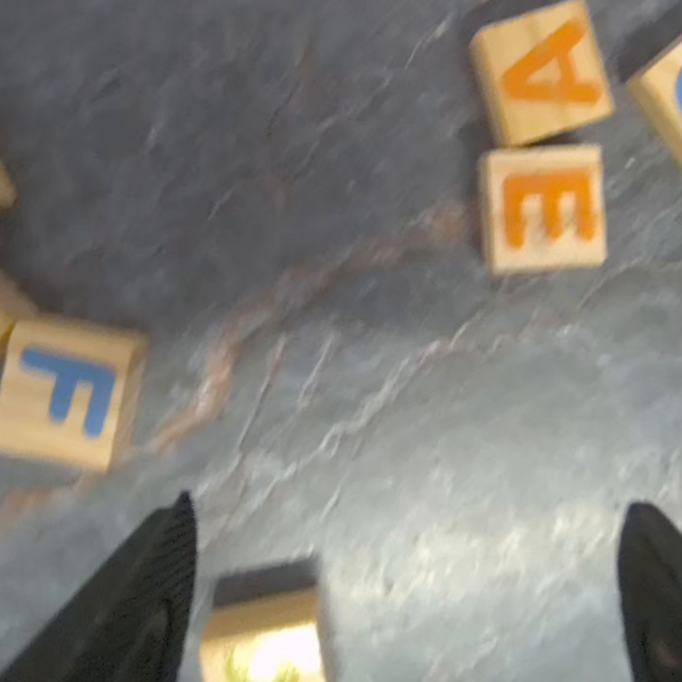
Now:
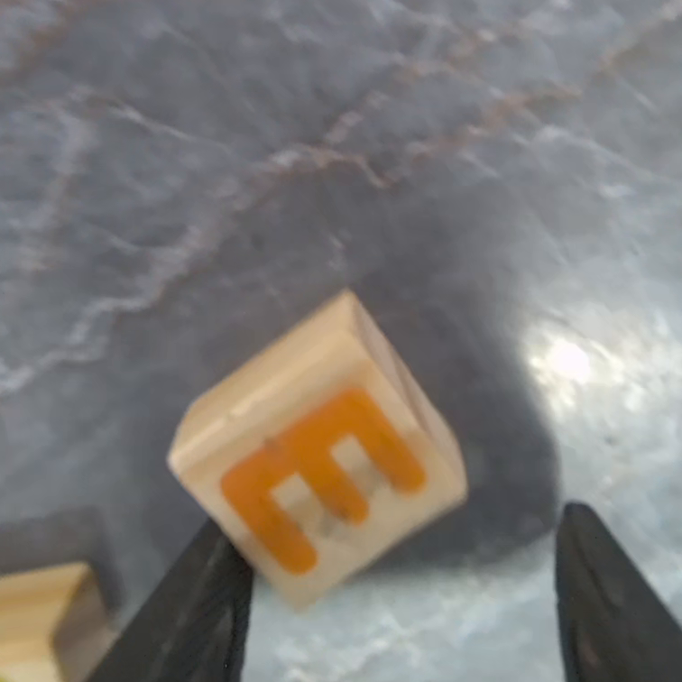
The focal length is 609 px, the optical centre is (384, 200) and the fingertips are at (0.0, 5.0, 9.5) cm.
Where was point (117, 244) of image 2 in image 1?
[346, 394]
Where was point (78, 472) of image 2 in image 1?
[315, 528]
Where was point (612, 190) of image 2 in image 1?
[602, 358]
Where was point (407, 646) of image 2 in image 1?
[503, 649]
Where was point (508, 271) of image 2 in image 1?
[549, 405]
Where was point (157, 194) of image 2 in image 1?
[369, 366]
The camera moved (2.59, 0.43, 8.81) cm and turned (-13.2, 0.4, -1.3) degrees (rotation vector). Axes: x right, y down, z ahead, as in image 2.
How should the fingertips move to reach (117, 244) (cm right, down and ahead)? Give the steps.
Same point in image 1: (346, 394)
Lens distortion: small
Without the rotation = (346, 394) rotated by (13.2, -0.4, 1.3) degrees = (341, 247)
Disparity in x = 341 − 117 = 224 px
Pixels from centre = 341 − 384 = -43 px
Depth = (focal length × move right − pixels from centre × move ahead) / disparity = (609 × 2.59 − (-43) × 8.81) / 224 = (1577.31 − (-378.83)) / 224 = 1956.14 / 224 = 8.7 cm
Right of the camera = (x − centre x) × depth / focal length = (117 − 384) × 8.7 / 609 = -3.8 cm
Down from the camera = (y − centre y) × depth / focal length = (244 − 200) × 8.7 / 609 = 0.6 cm
Offset = (right, down, depth) − fingertips = (-3.8, 0.6, 8.7) − (0.0, 5.0, 9.5) = (-3.8, -4.4, -0.8) cm
Between the fingers? no
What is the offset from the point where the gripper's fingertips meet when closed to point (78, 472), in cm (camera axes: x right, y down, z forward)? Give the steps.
Same point in image 1: (315, 528)
Lens distortion: small
Without the rotation = (315, 528) rotated by (13.2, -0.4, 1.3) degrees = (312, 363)
Disparity in x = 312 − 78 = 234 px
Pixels from centre = 312 − 384 = -72 px
Depth = (focal length × move right − pixels from centre × move ahead) / disparity = (609 × 2.59 − (-72) × 8.81) / 234 = (1577.31 − (-634.32)) / 234 = 2211.63 / 234 = 9.5 cm
Right of the camera ≈ -4.8 cm
Down from the camera ≈ 4.0 cm
Offset = (right, down, depth) − fingertips = (-4.8, 4.0, 9.5) − (0.0, 5.0, 9.5) = (-4.8, -1.0, 0.0) cm
Between the fingers? maybe
